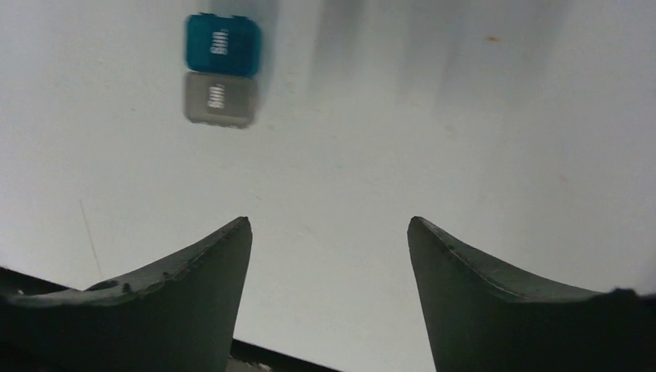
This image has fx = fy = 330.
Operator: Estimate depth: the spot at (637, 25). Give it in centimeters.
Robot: 17.2 centimeters
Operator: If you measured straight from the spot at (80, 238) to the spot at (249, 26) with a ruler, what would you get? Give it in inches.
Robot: 7.8 inches
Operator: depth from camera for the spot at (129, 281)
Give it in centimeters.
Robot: 7.8 centimeters
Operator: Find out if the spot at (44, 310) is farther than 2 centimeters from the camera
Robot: yes
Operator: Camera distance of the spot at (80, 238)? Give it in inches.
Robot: 9.6 inches
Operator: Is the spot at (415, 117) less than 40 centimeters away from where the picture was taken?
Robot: yes
